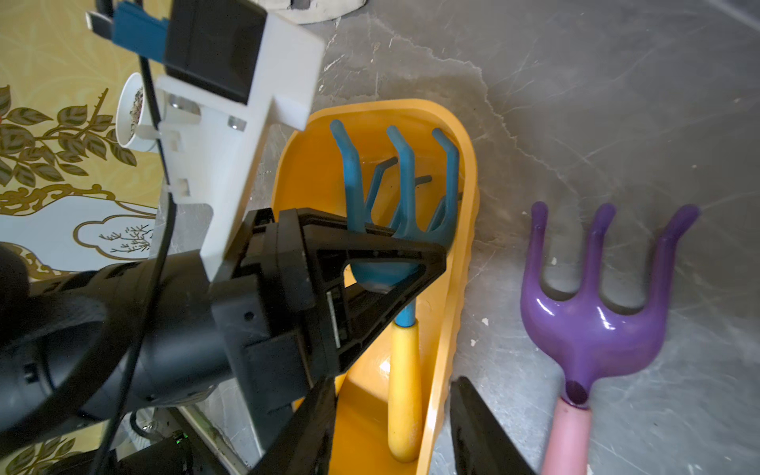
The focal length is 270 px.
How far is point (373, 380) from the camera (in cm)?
23.4
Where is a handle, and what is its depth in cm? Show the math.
Pixel: (405, 384)
Edges: (388, 392), (421, 392)
Size in pixels = 421 − 388 = 33 px
Actual size ≈ 2.1 cm
Distance = focal length × actual size / size in pixels = 270 × 2.1 / 33 = 17.2 cm
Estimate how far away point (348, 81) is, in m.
0.282
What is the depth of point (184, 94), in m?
0.087
